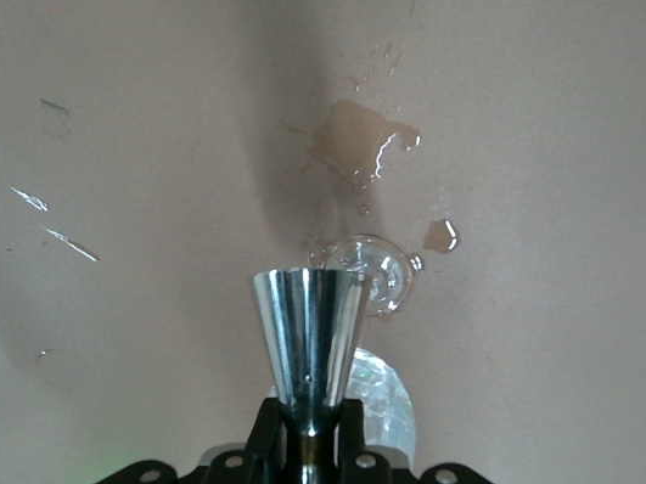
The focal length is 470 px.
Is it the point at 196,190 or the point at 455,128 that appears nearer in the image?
the point at 455,128

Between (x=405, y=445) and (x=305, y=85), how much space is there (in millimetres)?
212

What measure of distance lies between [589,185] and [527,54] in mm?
90

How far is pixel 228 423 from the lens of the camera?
46.1 cm

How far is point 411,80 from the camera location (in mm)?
278

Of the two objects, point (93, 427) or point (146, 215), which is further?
point (93, 427)

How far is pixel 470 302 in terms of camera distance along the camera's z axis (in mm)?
342

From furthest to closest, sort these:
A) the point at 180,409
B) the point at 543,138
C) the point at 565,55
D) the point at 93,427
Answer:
1. the point at 93,427
2. the point at 180,409
3. the point at 543,138
4. the point at 565,55

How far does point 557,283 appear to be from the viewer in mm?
322

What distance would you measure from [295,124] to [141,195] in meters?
0.13

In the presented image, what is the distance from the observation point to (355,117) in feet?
0.97

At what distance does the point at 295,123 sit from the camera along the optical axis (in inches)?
11.96

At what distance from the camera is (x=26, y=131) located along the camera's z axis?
34.3cm

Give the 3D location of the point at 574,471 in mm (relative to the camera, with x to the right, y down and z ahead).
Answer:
(228, 208, 406)

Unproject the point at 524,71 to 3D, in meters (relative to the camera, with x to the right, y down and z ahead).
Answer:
(0.113, -0.096, 0.264)

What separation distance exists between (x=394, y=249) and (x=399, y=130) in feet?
0.28

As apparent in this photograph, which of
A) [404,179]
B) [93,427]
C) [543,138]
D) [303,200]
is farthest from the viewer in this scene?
[93,427]

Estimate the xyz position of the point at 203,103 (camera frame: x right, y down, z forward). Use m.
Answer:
(-0.076, -0.088, 0.309)

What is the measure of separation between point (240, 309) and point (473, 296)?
0.606 ft

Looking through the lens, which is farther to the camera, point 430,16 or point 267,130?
point 267,130

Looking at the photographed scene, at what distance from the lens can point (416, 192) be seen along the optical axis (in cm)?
31.0

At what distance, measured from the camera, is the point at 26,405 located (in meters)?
0.51

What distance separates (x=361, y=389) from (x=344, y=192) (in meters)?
0.14
